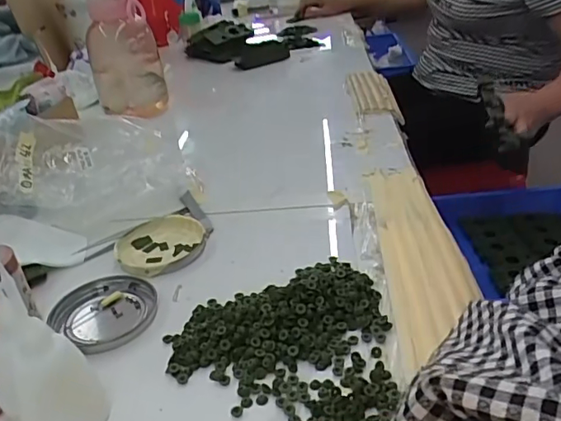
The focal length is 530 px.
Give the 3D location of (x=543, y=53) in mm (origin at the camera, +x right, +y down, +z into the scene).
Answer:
(542, -324, 1095)

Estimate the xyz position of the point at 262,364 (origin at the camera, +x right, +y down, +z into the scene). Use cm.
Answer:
(-1.1, 9.8, 33.5)

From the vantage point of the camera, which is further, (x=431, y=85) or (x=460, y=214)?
(x=431, y=85)

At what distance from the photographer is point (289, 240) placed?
1.648 ft

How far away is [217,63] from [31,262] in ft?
2.609

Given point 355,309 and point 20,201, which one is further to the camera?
point 20,201

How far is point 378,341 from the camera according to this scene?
34.8cm

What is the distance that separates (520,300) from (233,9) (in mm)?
1541

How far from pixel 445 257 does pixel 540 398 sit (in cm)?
26.2

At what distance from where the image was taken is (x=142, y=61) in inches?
32.35

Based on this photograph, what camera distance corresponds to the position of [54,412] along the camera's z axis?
11.14 inches

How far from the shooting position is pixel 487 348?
249 mm

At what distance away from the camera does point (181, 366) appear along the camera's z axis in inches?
13.49

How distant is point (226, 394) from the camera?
0.323 metres

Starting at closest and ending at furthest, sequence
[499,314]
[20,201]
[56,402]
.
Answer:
[499,314], [56,402], [20,201]

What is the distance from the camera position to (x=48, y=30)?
3.337ft

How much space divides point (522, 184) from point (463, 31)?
380mm

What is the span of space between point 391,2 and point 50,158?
1336 millimetres

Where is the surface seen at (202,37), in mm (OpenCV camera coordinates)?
(-168, -371, 1131)

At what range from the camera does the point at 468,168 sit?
122.4 cm

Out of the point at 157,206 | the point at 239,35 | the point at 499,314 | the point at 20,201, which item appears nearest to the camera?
the point at 499,314

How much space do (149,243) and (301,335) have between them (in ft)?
0.660

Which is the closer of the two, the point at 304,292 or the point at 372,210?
the point at 304,292
